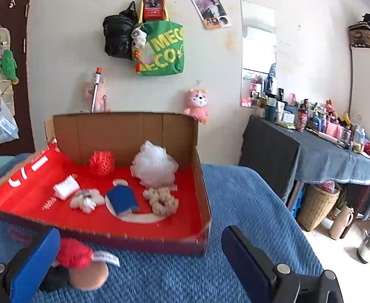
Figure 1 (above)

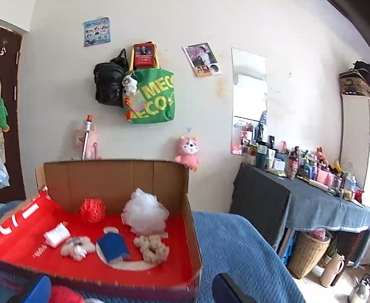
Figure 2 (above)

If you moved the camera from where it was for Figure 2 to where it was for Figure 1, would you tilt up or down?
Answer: Down.
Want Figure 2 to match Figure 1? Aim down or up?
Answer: Down.
